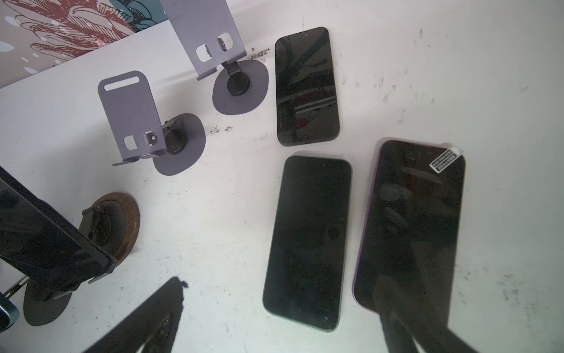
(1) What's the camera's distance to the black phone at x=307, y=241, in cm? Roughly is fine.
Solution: Approx. 19 centimeters
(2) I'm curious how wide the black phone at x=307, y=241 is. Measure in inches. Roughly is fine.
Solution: Approx. 3 inches
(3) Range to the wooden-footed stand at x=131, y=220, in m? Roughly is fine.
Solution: Approx. 0.25 meters
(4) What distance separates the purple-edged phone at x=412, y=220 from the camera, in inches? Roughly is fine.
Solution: Approx. 7 inches
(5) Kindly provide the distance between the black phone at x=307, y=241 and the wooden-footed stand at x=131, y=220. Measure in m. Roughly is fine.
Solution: Approx. 0.22 meters
